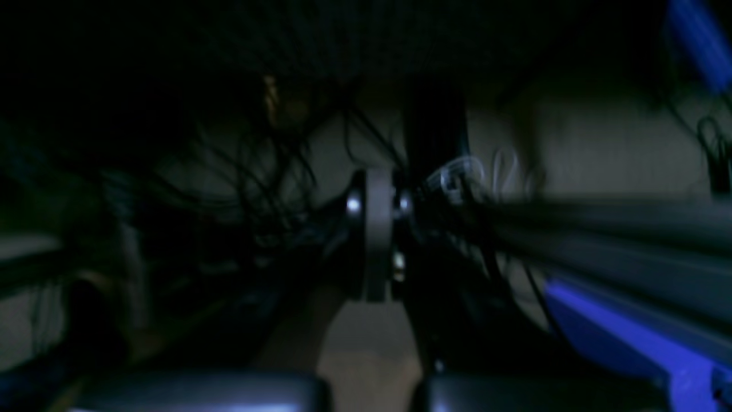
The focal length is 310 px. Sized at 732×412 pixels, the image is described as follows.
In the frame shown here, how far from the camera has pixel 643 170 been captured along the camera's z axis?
368mm

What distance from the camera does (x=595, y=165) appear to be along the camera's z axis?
373 millimetres

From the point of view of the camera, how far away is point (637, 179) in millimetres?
369

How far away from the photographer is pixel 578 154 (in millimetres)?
373

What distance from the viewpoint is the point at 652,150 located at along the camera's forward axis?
0.364 metres

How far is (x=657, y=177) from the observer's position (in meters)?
0.367

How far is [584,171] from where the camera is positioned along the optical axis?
375 mm
